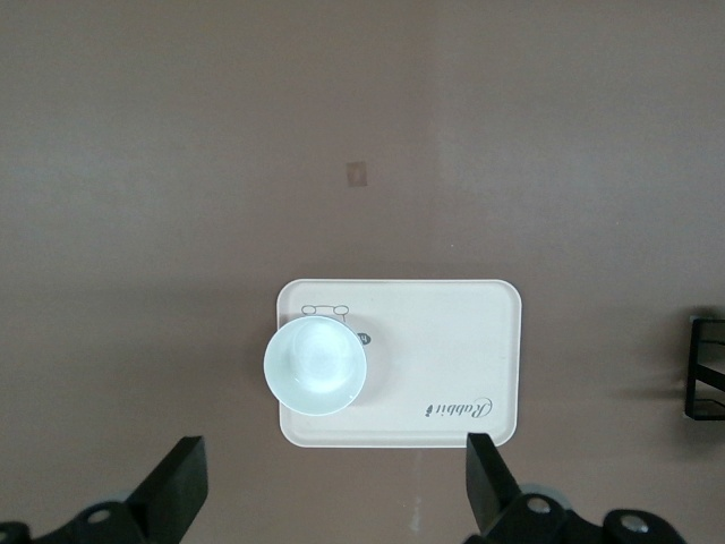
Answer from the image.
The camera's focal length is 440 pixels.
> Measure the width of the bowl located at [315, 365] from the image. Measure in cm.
Roughly 11.9 cm.
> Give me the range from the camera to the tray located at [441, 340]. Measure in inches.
That's 22.1 in.
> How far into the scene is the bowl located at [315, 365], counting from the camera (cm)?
Roughly 55.0 cm from the viewpoint.
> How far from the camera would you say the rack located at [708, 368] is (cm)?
53.2 cm from the camera.
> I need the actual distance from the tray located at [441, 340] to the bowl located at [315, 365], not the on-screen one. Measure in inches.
Around 6.4 in.
